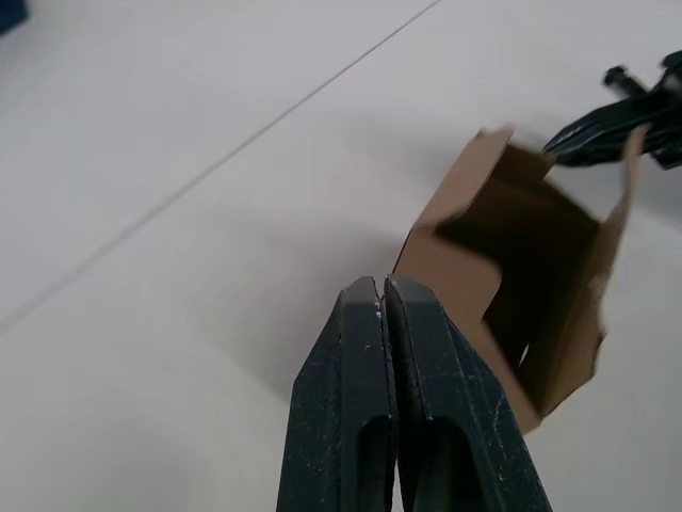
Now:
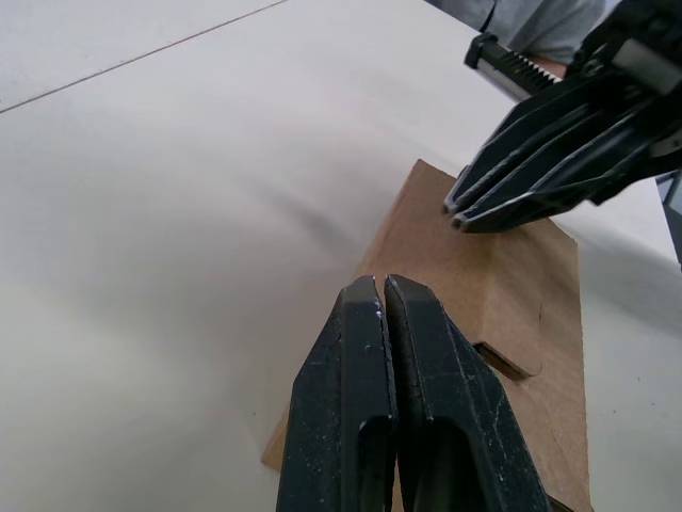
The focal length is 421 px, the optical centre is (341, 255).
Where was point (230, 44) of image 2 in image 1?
[396, 45]
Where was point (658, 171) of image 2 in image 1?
out of view
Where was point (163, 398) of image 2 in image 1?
hidden
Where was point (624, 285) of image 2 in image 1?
out of view
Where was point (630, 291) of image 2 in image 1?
out of view
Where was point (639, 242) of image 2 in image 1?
out of view
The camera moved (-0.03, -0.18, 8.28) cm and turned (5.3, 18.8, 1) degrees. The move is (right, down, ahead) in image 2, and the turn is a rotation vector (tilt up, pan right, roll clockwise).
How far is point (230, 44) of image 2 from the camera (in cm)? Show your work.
Same point in image 1: (396, 45)
Lens distortion: small
With the camera's turn undone = (396, 45) rotated by (-5.3, -18.8, -1) degrees = (254, 90)
Parallax in y = 90 − 44 = 46 px
Pixels from centre = 90 − 255 = -165 px
Depth = (focal length × move down − pixels from centre × move ahead) / parallax = (421 × (-0.18) − (-165) × 8.28) / 46 = (-75.78 − (-1366.2)) / 46 = 1290.42 / 46 = 28.1 cm
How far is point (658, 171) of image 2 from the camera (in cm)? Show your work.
Same point in image 1: out of view, so can't triangulate
Estimated depth ≈ 13.4 cm
